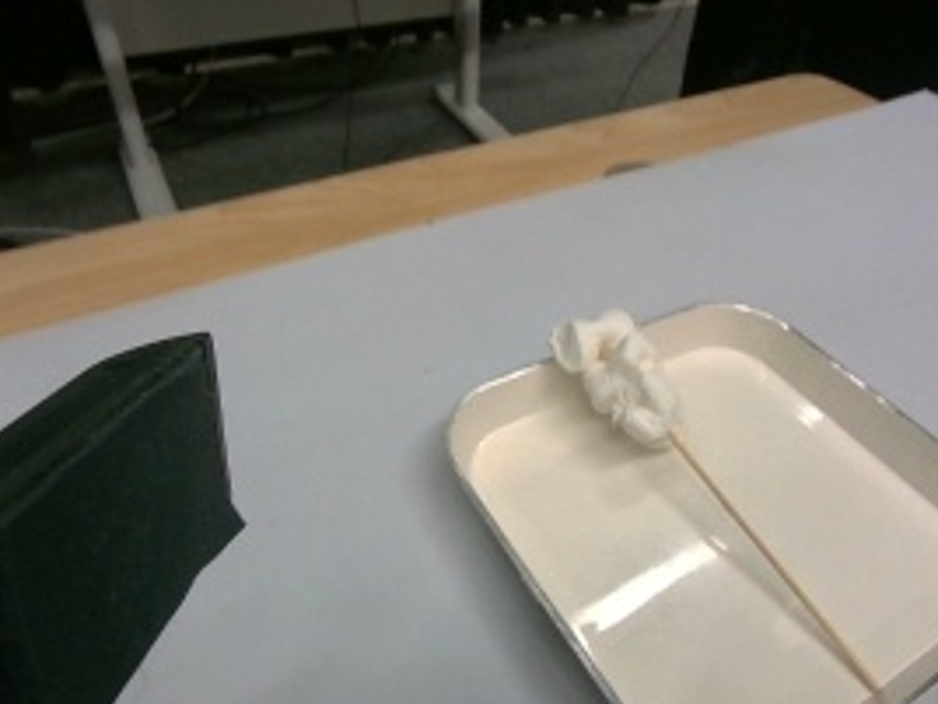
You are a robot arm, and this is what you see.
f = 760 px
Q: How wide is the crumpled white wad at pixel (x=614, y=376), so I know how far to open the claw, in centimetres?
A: Best guess: 2.8 cm.
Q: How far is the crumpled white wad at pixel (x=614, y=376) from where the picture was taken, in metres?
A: 0.260 m or so.
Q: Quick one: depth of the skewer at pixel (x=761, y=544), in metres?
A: That's 0.238 m.
